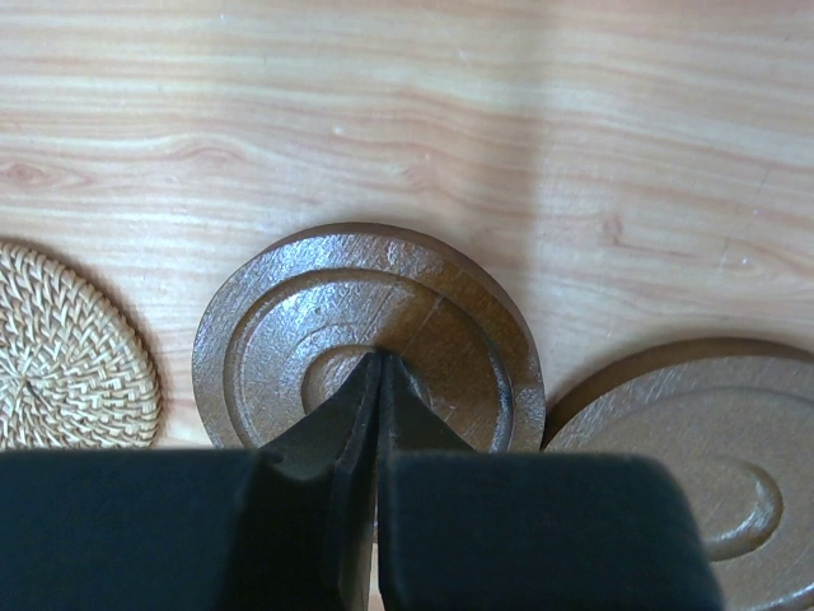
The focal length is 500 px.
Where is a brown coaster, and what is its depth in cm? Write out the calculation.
Pixel: (335, 293)
Opposite edges: (198, 333), (531, 338)
Size in pixels = √((531 − 198)² + (338 − 333)²) = 333 px
Physical size ≈ 9.8 cm
Distance from the camera = focal length × physical size ÷ size in pixels = 500 × 9.8 ÷ 333 = 14.7 cm
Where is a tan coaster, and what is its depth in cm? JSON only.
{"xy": [78, 372], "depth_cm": 16.9}
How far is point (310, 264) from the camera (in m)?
0.137
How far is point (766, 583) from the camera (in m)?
0.153
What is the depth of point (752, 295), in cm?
13.0
